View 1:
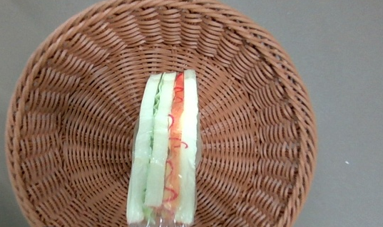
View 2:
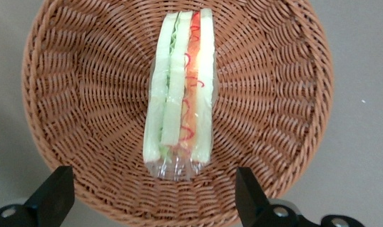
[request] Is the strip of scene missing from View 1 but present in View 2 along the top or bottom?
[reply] Bottom.
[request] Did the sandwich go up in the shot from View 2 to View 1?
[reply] No.
